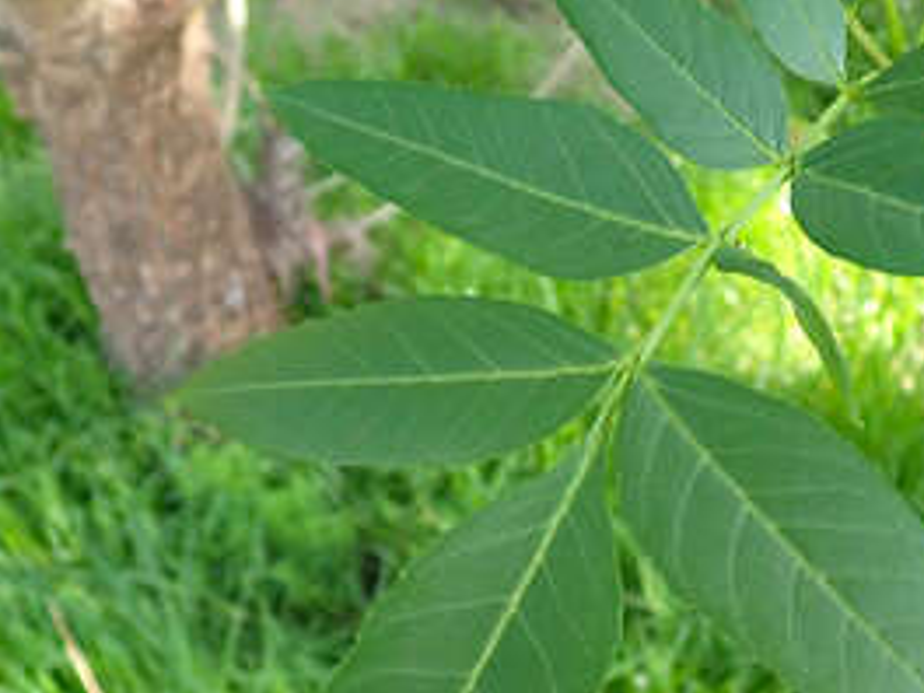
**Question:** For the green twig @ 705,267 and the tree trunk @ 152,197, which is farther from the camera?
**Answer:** The tree trunk

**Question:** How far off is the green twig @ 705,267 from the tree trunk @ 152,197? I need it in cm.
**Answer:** ~95.1 cm

